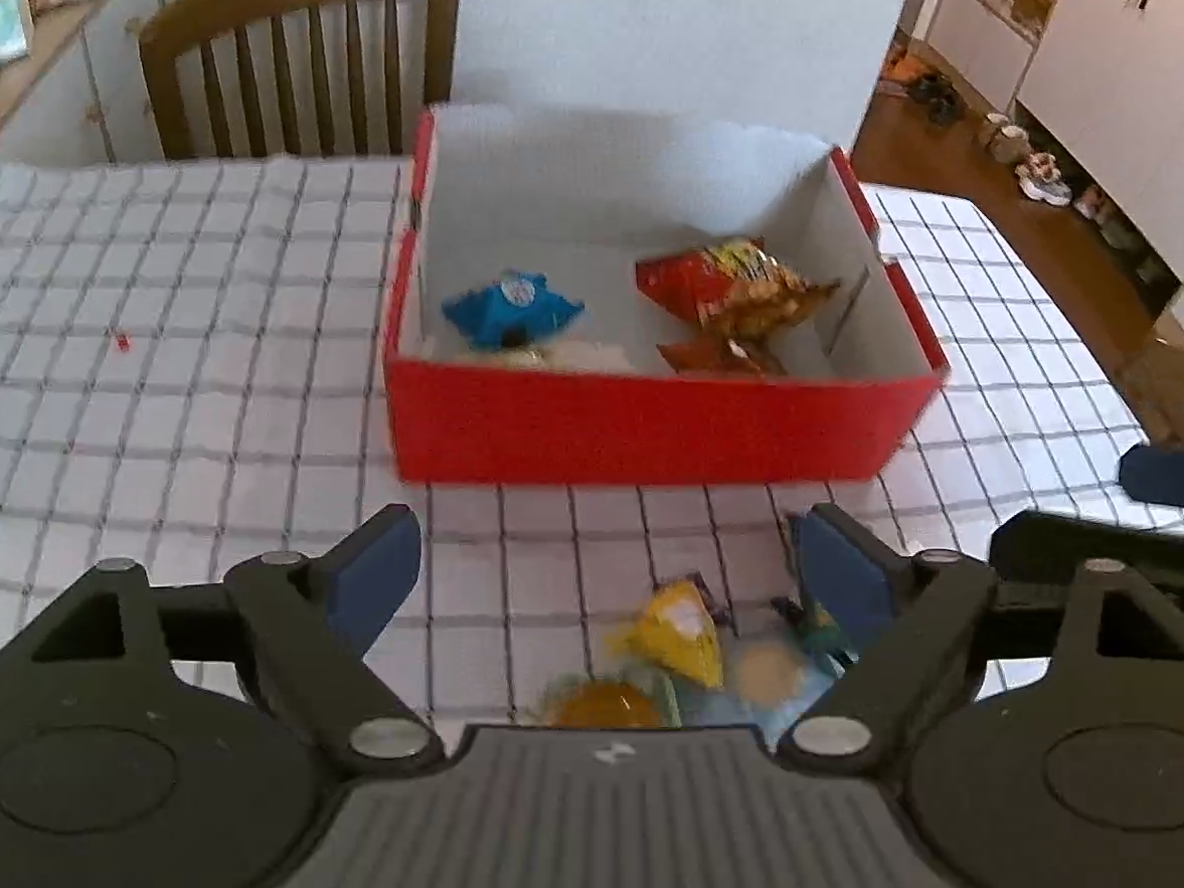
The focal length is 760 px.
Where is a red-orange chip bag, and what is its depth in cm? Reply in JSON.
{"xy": [733, 290], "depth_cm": 44.7}
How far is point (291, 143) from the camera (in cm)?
99.0
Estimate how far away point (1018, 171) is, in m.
2.291
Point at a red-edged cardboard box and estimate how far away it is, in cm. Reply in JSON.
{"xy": [571, 199], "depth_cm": 51.0}
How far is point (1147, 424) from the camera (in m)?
0.600
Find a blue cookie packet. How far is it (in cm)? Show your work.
Position in the image: (516, 313)
Edge pixels: (499, 280), (530, 344)
Apparent size = sqrt((530 - 499)**2 + (344 - 280)**2) = 71 px
Actual size ~ 4.2 cm
Distance = focal length * actual size / apparent size = 760 * 4.2 / 71 = 45.0 cm
